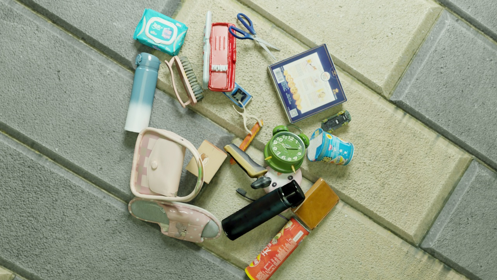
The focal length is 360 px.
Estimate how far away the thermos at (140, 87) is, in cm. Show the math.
Edge pixels: (149, 53), (135, 132)
True span across the line of sight ≈ 22.2 cm
Apparent span = √((149 − 135)² + (132 − 53)²) = 80 px
Distance = focal length × true span / apparent span = 360 × 22.2 / 80 = 99.9 cm
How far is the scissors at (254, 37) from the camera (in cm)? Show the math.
Edge pixels: (228, 26), (276, 59)
True span across the line of sight ≈ 16.6 cm
Apparent span = √((276 − 228)² + (59 − 26)²) = 58 px
Distance = focal length × true span / apparent span = 360 × 16.6 / 58 = 103.0 cm
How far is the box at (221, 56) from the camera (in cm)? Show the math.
Edge pixels: (209, 10), (206, 89)
True span across the line of sight ≈ 21.4 cm
Apparent span = √((209 − 206)² + (89 − 10)²) = 79 px
Distance = focal length × true span / apparent span = 360 × 21.4 / 79 = 97.5 cm
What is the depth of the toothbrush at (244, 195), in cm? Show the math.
Edge pixels: (237, 188), (286, 220)
True span across the line of sight ≈ 17.5 cm
Apparent span = √((286 − 237)² + (220 − 188)²) = 59 px
Distance = focal length × true span / apparent span = 360 × 17.5 / 59 = 106.8 cm
